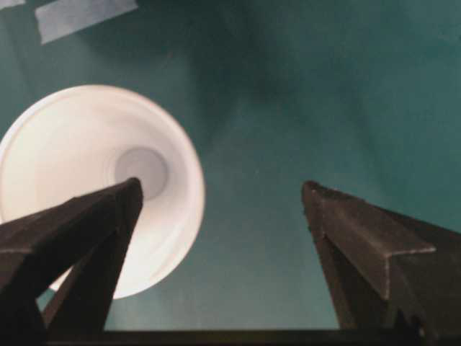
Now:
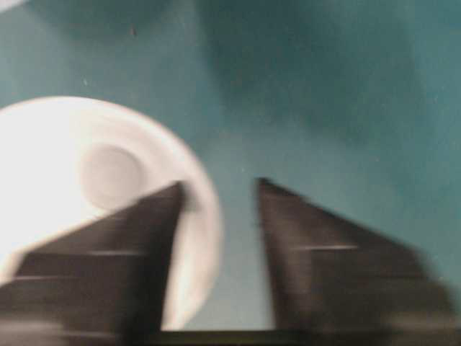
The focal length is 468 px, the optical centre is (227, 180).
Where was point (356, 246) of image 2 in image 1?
on the gripper
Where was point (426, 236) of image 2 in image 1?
hidden
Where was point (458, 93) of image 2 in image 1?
[438, 110]
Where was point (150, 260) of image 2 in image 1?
on the gripper
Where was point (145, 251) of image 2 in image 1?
on the gripper
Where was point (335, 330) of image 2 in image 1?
on the gripper
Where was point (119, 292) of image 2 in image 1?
on the gripper
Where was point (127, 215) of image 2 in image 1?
on the gripper
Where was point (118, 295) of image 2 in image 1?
on the gripper
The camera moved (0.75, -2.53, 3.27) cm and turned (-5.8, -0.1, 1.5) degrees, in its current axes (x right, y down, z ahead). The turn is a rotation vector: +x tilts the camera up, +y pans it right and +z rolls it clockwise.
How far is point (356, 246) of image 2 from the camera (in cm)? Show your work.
Same point in image 1: it moves with the camera, so can't triangulate
Depth by eye ≈ 9.2 cm
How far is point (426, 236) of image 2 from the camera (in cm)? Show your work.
Same point in image 1: hidden, so can't triangulate
Depth by eye ≈ 21.8 cm
